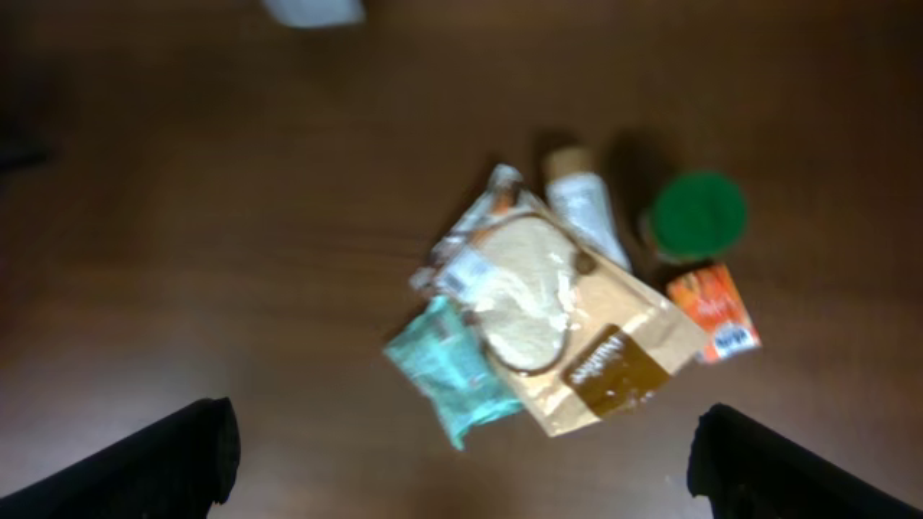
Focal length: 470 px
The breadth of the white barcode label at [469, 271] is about 4 cm.
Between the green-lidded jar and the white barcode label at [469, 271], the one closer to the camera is the green-lidded jar.
